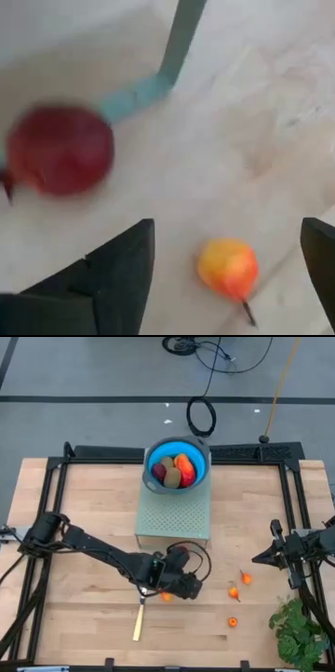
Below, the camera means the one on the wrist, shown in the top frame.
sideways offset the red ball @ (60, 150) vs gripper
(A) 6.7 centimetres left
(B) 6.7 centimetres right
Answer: A
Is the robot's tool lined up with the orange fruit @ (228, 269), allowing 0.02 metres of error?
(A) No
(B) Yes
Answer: A
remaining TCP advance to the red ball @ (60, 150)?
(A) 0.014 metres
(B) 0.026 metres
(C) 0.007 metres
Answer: B
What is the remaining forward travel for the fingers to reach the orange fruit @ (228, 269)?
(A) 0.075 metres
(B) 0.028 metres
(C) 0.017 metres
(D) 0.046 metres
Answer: B
